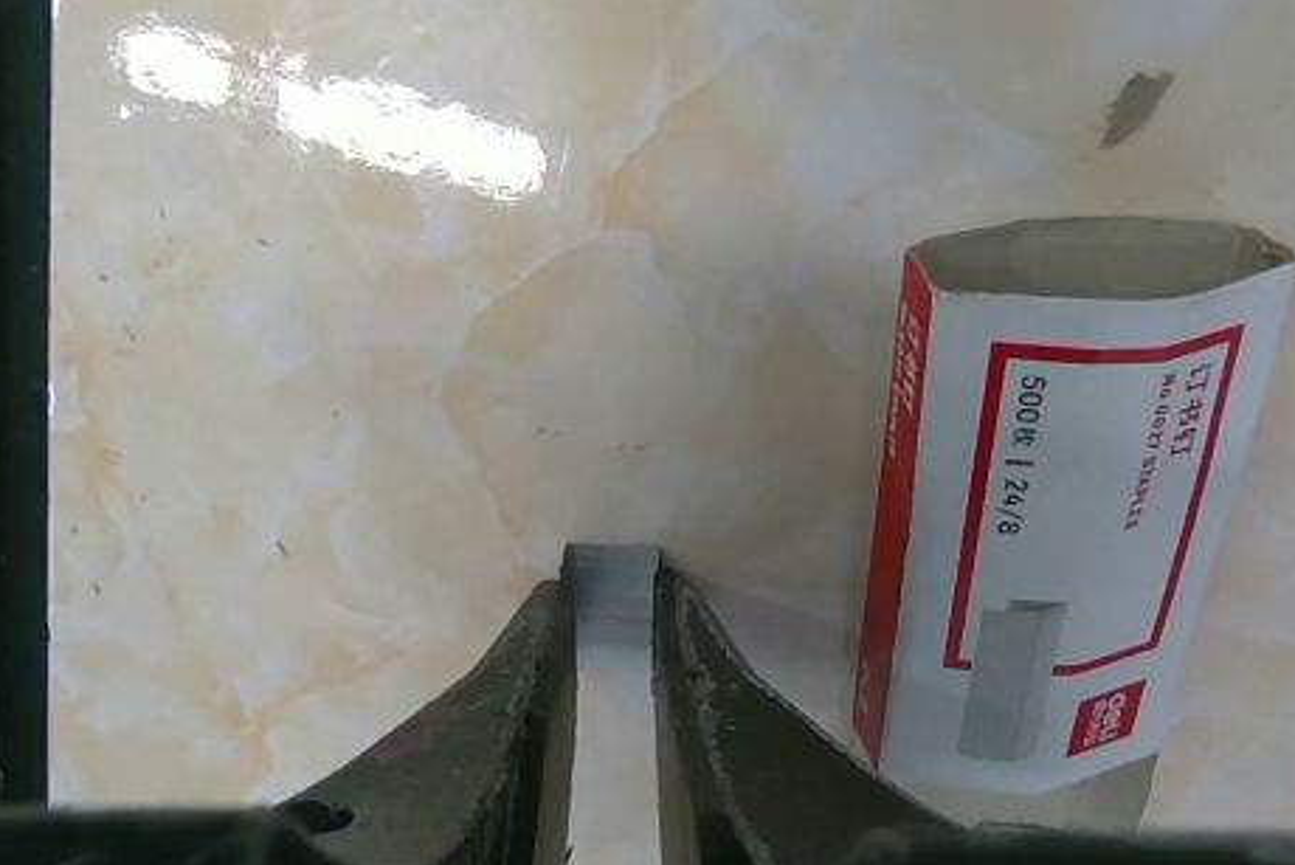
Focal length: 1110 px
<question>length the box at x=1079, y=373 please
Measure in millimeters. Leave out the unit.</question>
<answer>70</answer>
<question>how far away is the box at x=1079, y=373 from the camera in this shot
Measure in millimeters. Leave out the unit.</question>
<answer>106</answer>
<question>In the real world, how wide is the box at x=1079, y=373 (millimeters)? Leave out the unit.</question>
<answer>38</answer>
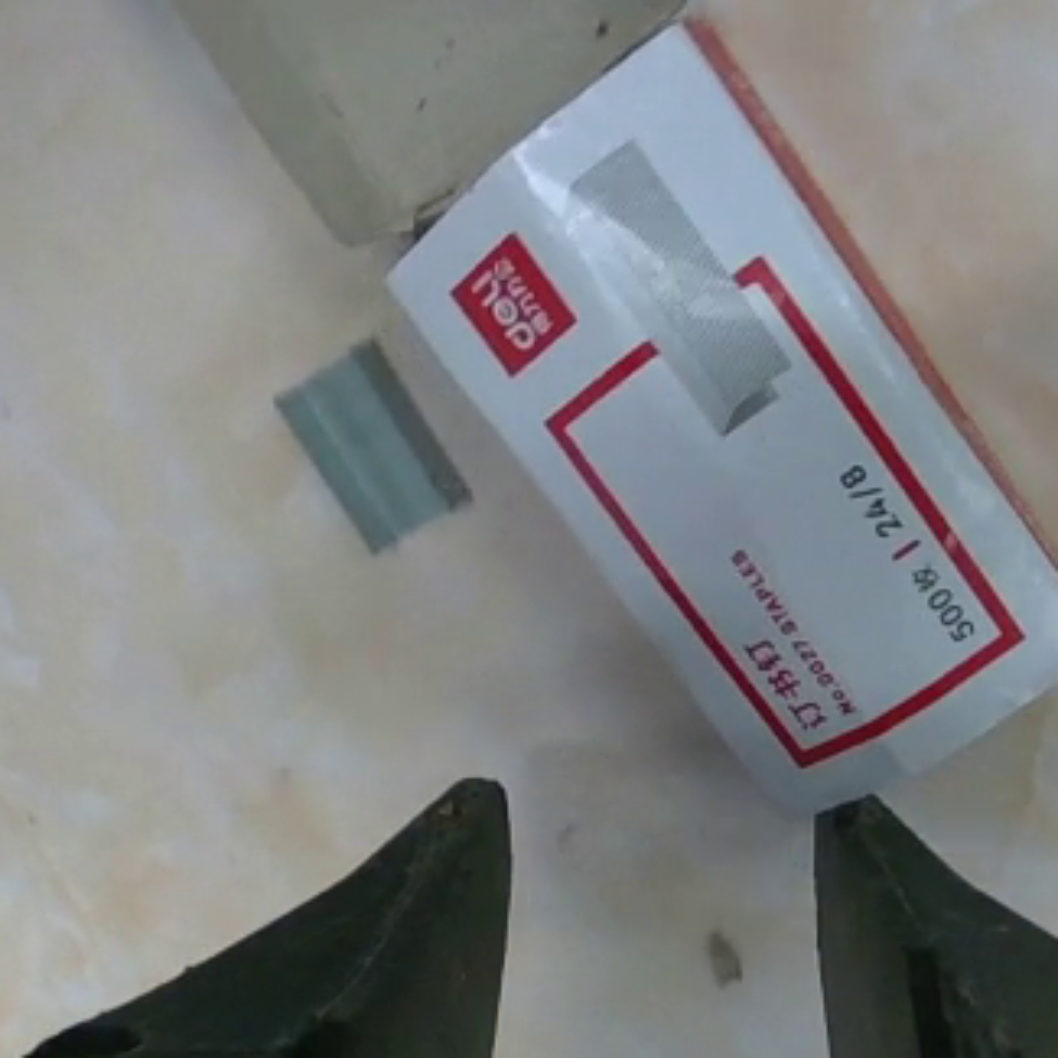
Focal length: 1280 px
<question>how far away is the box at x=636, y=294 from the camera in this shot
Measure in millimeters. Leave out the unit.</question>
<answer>114</answer>
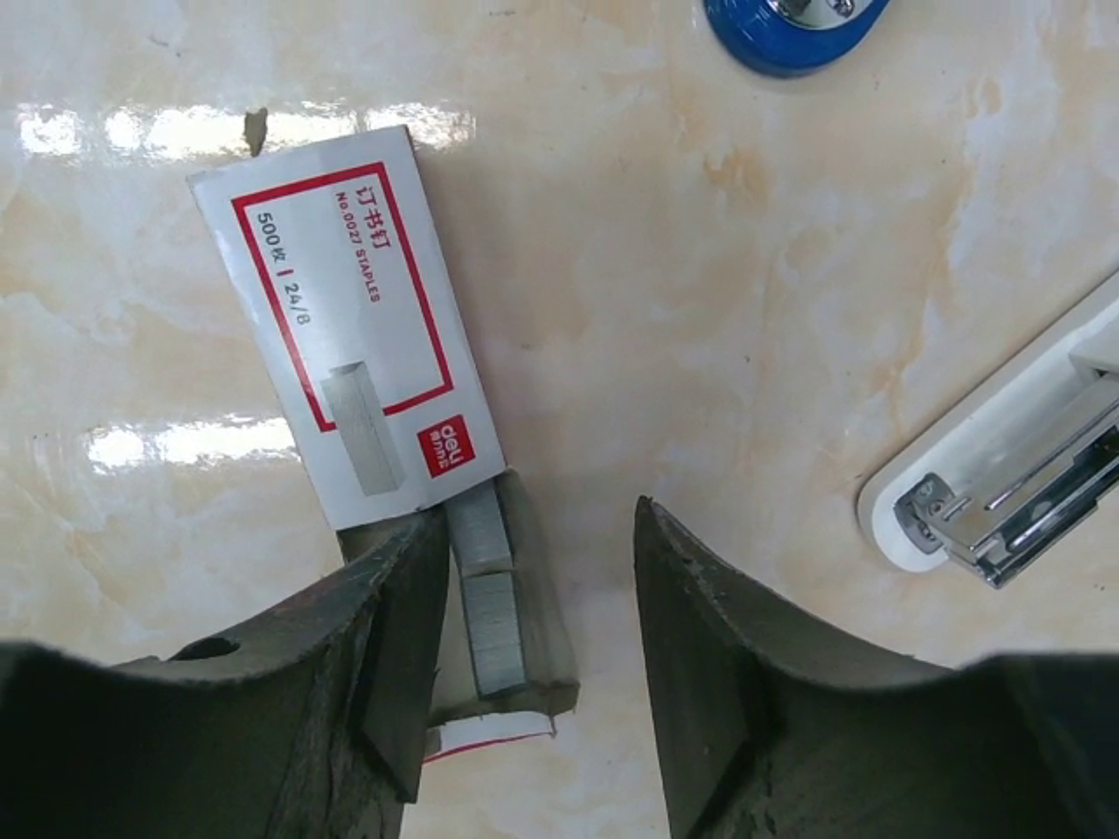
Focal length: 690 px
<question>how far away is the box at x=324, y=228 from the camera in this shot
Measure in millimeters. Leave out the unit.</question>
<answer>116</answer>
